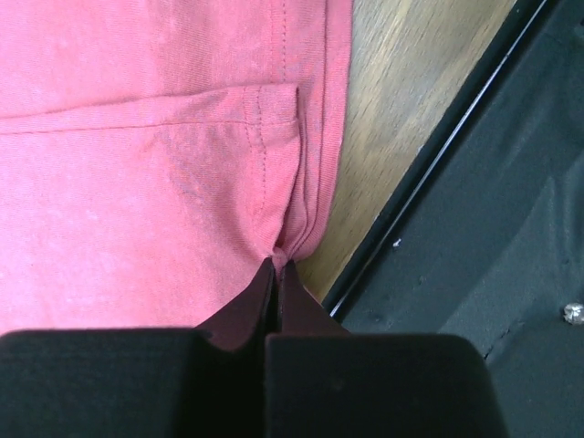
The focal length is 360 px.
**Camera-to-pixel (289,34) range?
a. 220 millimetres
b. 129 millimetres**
b. 129 millimetres

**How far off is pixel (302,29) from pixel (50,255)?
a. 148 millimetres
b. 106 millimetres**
a. 148 millimetres

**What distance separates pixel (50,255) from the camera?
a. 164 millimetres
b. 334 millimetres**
a. 164 millimetres

